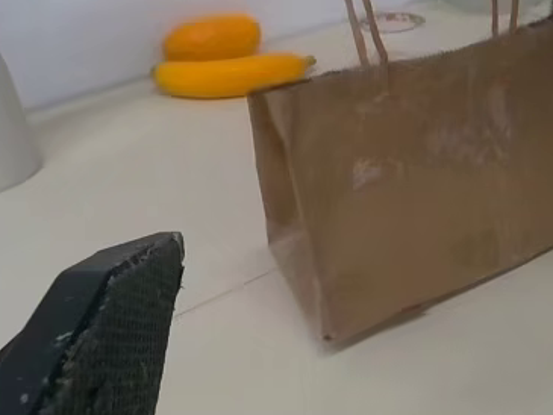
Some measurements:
nearer the camera, the point at (503, 59) or the point at (115, 120)	The point at (503, 59)
true distance the point at (443, 393) to the point at (285, 161)	5.1 inches
depth of the point at (443, 393)	10.7 inches
depth at the point at (326, 332)	11.5 inches
the point at (0, 177) depth estimate	20.1 inches
the point at (503, 59) to the point at (326, 332) straight line	6.3 inches
lens-to-point at (285, 161) distance	10.9 inches
